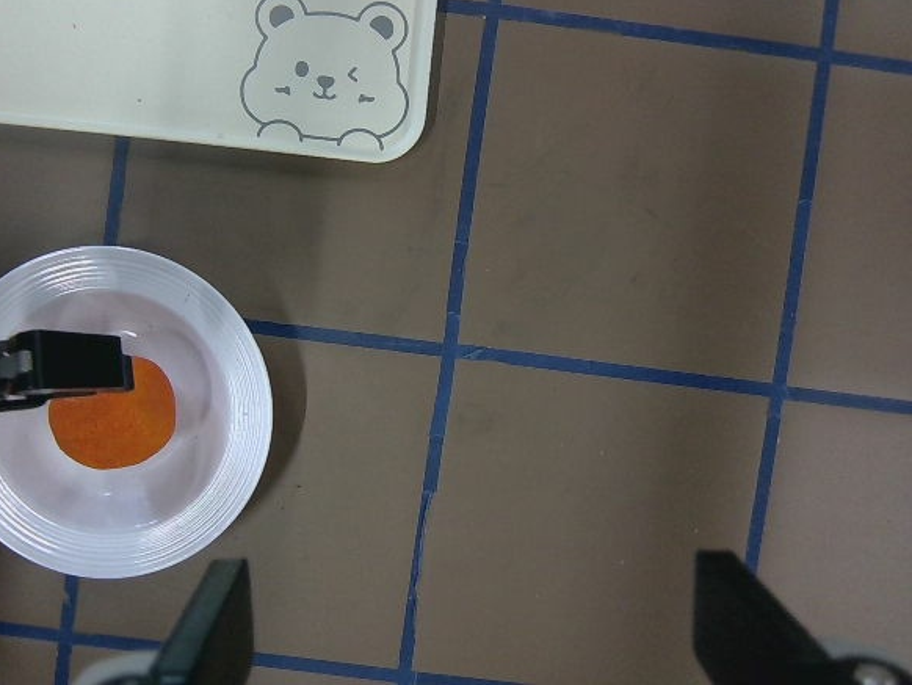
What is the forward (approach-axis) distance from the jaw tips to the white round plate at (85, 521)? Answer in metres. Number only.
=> 0.321
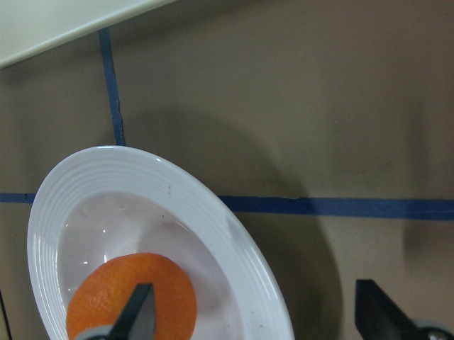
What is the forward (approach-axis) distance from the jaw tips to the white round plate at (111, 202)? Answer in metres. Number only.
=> 0.064
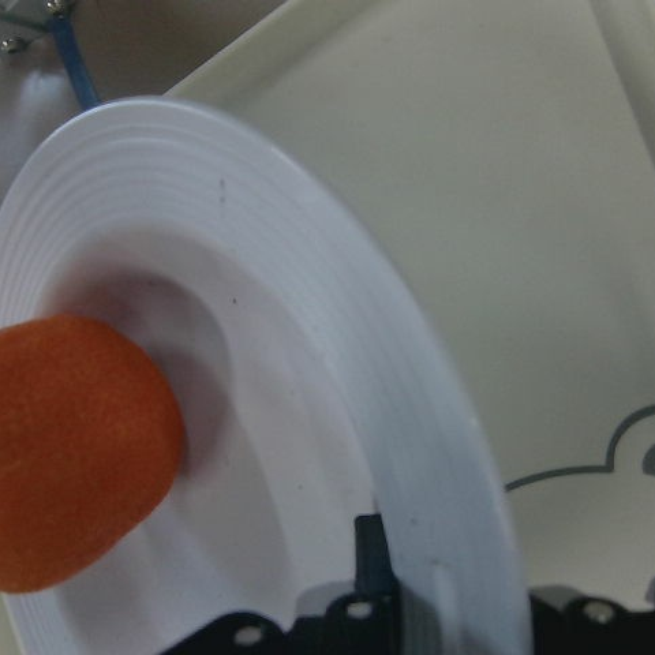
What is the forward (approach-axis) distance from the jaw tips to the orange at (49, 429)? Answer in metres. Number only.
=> 0.020
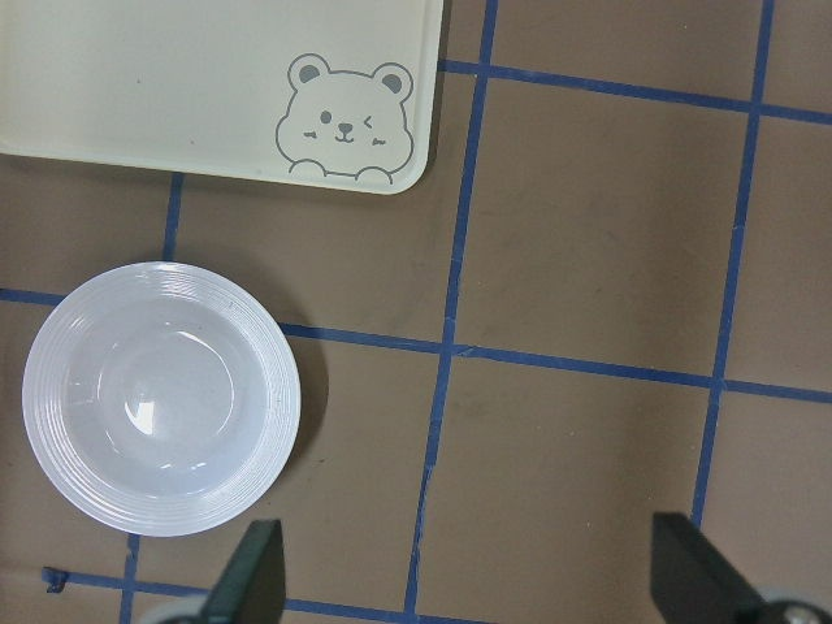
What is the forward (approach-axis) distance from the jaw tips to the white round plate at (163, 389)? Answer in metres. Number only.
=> 0.344
